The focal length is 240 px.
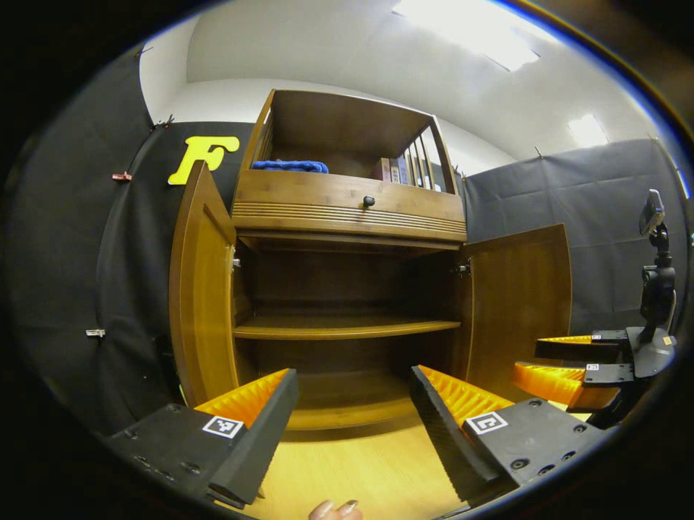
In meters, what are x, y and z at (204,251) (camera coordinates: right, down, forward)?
(-0.155, -0.011, 0.219)

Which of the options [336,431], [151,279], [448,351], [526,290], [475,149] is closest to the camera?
[526,290]

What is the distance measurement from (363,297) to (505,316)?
0.507 meters

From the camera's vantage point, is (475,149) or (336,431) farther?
(475,149)

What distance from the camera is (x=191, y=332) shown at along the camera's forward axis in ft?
0.534

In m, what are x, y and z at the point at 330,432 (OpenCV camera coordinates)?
(-0.043, 0.498, 0.434)

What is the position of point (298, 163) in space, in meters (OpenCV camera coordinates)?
(-0.118, -0.271, 0.518)

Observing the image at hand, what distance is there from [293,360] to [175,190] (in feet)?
3.015

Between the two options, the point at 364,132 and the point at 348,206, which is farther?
the point at 364,132

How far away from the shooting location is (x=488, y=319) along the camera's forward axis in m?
0.450

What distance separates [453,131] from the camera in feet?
6.042

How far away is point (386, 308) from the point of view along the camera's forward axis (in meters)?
0.832

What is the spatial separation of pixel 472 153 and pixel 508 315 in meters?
2.180

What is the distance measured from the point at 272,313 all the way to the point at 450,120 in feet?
8.597

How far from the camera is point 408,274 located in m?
0.824

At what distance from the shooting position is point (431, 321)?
1.850ft

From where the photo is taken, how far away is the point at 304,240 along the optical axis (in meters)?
0.489

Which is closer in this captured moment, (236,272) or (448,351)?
(236,272)

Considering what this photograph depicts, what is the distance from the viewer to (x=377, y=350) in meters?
0.877

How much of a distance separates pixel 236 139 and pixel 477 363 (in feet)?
4.436

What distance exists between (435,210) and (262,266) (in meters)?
0.577

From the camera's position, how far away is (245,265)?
54.2cm

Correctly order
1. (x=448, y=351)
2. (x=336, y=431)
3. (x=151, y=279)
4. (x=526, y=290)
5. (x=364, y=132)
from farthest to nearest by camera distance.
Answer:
(x=364, y=132), (x=151, y=279), (x=448, y=351), (x=336, y=431), (x=526, y=290)
